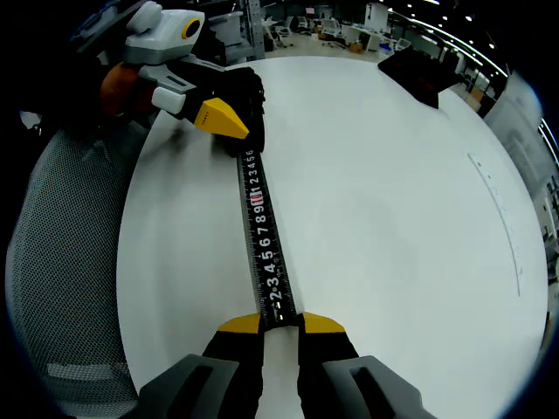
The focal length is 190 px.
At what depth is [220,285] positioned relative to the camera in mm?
136

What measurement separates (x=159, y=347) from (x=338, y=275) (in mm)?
174

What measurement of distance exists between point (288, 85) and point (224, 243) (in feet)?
0.88

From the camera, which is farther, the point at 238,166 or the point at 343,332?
the point at 238,166

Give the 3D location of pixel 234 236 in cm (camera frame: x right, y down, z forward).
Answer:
(-3.9, 1.3, 15.1)

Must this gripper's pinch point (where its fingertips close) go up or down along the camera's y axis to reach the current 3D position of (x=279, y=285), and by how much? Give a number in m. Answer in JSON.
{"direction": "up", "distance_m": 0.020}

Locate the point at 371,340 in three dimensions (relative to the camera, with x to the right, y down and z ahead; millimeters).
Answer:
(71, 94, 110)

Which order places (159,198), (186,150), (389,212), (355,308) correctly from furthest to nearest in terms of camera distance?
(186,150) > (159,198) > (389,212) > (355,308)

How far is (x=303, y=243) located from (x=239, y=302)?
2.68 inches

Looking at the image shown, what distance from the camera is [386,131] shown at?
19.4 cm

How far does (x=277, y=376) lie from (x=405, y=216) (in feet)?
0.59

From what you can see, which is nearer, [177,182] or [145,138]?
[177,182]

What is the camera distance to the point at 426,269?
127 millimetres

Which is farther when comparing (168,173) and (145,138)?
(145,138)

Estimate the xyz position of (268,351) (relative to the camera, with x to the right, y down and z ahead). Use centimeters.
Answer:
(-0.9, 9.7, 11.3)

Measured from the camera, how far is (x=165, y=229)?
0.518 ft

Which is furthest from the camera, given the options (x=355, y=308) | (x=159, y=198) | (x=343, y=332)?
(x=159, y=198)

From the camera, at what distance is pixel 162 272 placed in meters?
0.14

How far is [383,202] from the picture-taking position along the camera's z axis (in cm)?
15.5

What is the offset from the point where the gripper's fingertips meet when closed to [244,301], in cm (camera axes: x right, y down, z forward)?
(-3.2, 0.0, 0.4)

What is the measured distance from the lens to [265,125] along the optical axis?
0.20 metres

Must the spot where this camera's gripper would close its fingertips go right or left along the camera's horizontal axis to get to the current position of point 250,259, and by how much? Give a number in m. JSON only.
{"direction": "left", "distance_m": 0.028}

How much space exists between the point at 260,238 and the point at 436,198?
19.4cm

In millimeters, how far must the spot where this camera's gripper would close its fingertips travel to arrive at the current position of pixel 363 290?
61

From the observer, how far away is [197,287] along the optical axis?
0.14m

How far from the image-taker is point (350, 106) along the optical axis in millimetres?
216

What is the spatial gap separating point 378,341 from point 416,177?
0.566 feet
